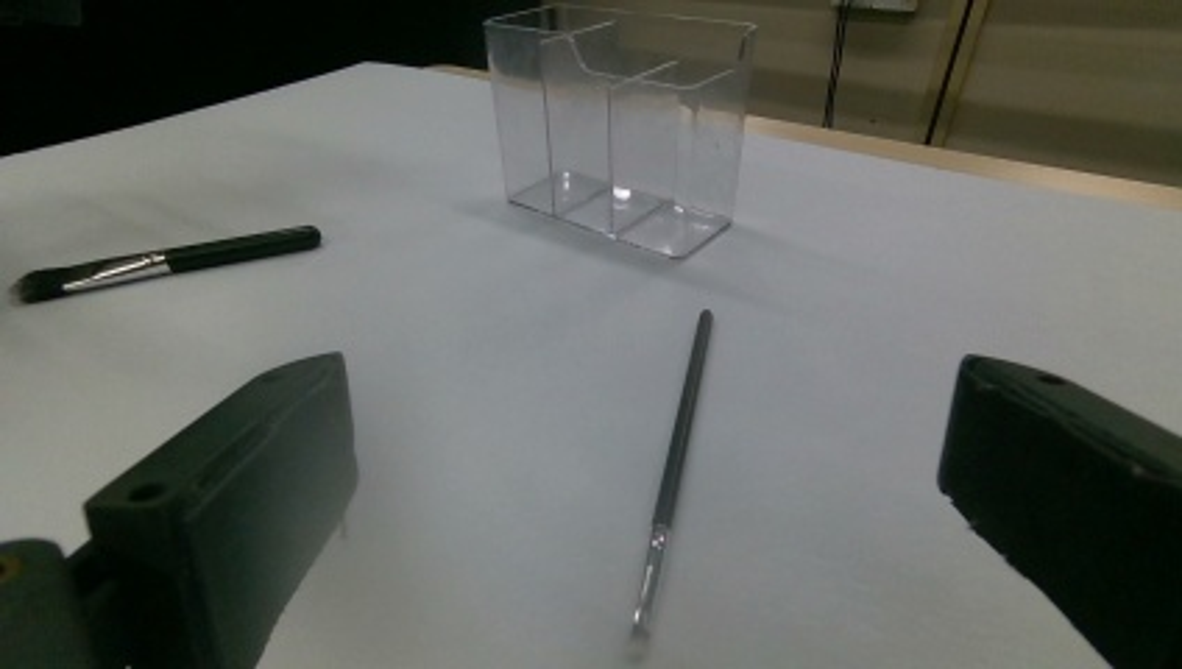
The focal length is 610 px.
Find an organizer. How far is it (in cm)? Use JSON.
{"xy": [617, 82], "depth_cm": 27.0}
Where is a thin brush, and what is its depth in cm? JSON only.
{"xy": [45, 285], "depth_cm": 29.2}
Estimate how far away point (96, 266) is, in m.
0.304
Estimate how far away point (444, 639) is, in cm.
15.5
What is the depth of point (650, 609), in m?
0.159
